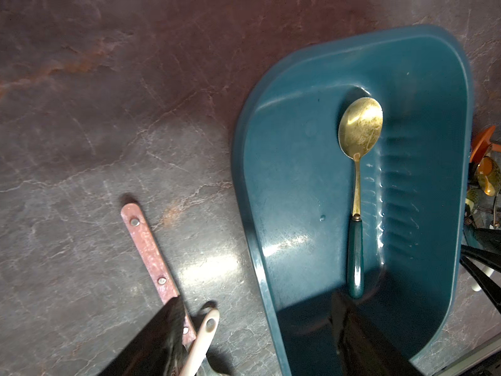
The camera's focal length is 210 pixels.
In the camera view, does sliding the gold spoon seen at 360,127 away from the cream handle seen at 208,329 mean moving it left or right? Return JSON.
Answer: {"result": "right"}
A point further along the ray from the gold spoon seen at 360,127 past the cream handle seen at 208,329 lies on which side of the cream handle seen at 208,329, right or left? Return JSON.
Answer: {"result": "left"}
